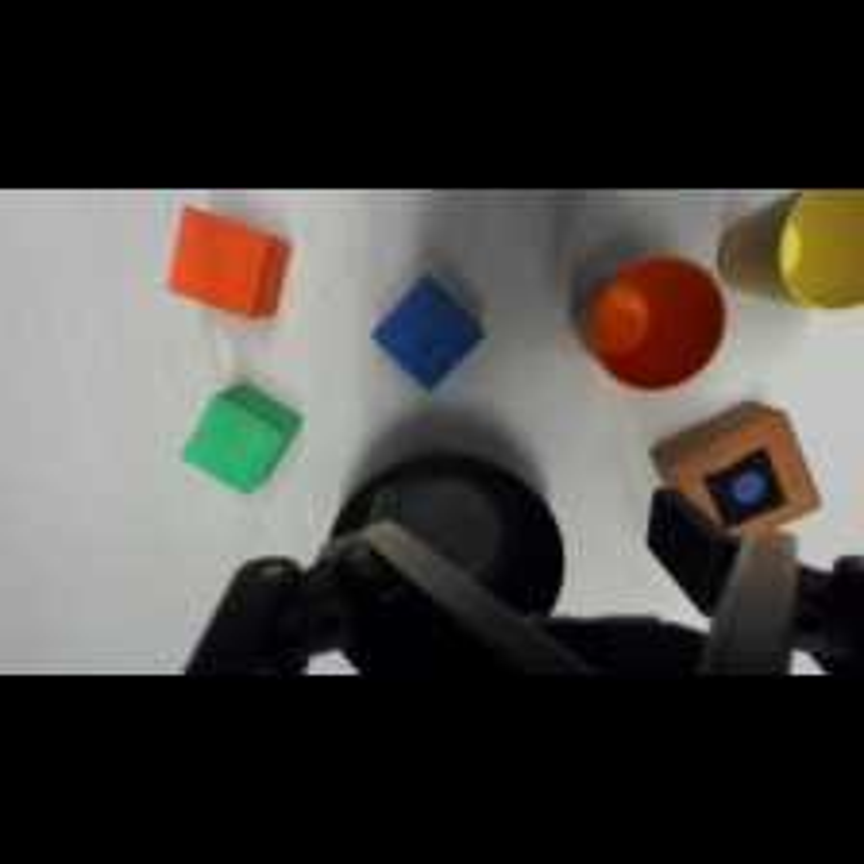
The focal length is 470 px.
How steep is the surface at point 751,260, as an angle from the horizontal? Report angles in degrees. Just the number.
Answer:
80
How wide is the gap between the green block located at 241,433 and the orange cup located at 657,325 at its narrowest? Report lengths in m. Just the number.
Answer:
0.206
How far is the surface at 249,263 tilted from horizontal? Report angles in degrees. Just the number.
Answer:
2
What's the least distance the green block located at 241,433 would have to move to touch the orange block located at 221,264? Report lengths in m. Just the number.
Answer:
0.054
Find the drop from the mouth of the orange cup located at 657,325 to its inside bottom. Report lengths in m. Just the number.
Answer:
0.075
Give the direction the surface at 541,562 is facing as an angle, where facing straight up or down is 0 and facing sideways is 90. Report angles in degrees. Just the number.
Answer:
66
